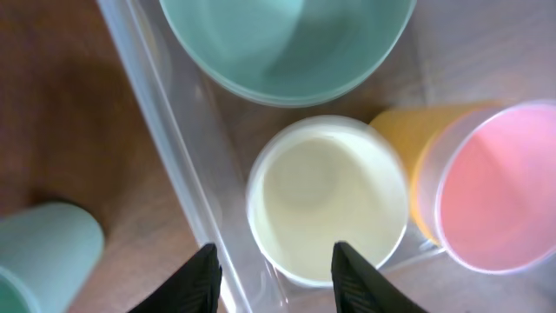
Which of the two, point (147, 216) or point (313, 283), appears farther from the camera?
point (147, 216)

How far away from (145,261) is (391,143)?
0.204 meters

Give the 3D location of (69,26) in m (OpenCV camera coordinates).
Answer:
(-0.141, -0.088, 0.187)

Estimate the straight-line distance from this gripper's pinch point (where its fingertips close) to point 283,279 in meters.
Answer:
0.157

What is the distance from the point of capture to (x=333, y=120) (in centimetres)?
21.2

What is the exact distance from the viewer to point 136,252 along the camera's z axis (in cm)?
22.2

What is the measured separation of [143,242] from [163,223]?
0.023 m

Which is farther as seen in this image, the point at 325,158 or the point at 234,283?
the point at 234,283

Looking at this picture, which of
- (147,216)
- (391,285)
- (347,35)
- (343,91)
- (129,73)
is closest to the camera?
(391,285)

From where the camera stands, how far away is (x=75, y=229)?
187mm

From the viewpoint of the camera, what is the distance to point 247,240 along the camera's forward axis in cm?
22.7

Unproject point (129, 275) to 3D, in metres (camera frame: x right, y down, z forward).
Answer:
(-0.121, 0.095, 0.225)

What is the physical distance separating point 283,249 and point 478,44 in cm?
21.0

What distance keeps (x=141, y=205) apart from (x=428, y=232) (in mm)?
194

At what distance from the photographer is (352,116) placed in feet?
0.702

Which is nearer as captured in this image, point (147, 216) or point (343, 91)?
point (343, 91)

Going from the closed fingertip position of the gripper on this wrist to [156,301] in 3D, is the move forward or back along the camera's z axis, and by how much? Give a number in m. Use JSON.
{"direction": "back", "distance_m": 0.036}

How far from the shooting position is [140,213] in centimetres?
21.6

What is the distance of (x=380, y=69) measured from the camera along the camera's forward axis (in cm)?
20.9

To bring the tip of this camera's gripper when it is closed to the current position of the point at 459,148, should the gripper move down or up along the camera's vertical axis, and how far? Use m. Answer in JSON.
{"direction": "up", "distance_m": 0.037}

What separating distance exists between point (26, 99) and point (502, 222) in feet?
0.993

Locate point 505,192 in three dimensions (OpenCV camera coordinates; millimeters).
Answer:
(117, 18, 145)

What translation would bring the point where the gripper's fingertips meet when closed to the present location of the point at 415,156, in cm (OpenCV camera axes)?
(6.7, -3.4, 4.0)

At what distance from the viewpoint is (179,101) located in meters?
0.202

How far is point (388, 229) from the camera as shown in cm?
13.7

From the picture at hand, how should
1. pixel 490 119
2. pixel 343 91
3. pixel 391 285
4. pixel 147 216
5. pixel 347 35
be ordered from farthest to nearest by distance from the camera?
pixel 147 216
pixel 347 35
pixel 343 91
pixel 490 119
pixel 391 285

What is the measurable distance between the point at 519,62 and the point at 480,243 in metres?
0.166
